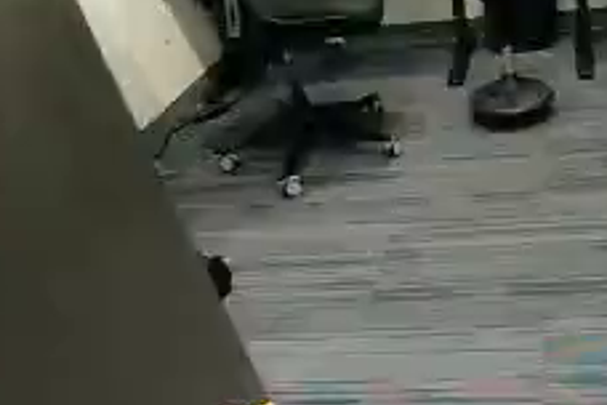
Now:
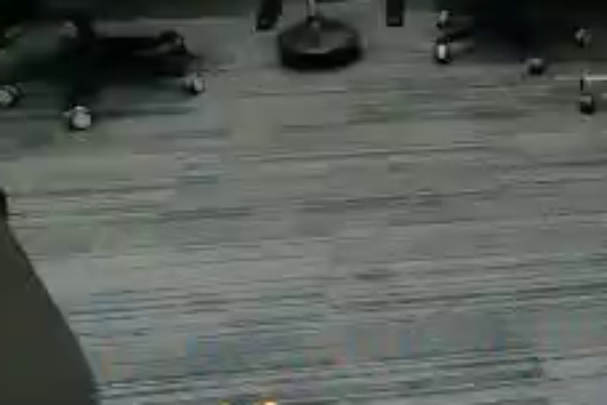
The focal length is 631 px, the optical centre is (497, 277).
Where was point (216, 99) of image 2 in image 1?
[415, 164]
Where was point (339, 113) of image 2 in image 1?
[537, 179]
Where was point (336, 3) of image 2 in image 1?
[522, 55]
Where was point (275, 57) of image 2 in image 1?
[467, 115]
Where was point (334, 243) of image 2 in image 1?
[544, 335]
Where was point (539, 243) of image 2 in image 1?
out of view
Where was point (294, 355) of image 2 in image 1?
out of view
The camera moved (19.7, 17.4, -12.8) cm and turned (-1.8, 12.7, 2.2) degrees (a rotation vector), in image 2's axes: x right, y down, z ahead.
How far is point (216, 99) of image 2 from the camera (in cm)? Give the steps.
In image 1: (415, 164)
Lens distortion: small
Without the rotation = (415, 164) rotated by (1.8, -12.7, -2.2) degrees = (260, 143)
Parallax in x = 260 - 216 = 44 px
Pixels from centre = 260 - 497 = -237 px
Depth = (focal length * move right - pixels from centre * move ahead) / parallax = (631 * 19.7 - (-237) * (-12.8)) / 44 = (12430.7 - 3033.6) / 44 = 9397.1 / 44 = 213.6 cm
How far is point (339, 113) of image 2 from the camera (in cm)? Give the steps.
In image 1: (537, 179)
Lens distortion: small
Without the rotation = (537, 179) rotated by (1.8, -12.7, -2.2) degrees = (392, 159)
Parallax in x = 392 - 339 = 53 px
Pixels from centre = 392 - 497 = -105 px
Depth = (focal length * move right - pixels from centre * move ahead) / parallax = (631 * 19.7 - (-105) * (-12.8)) / 53 = (12430.7 - 1344) / 53 = 11086.7 / 53 = 209.2 cm
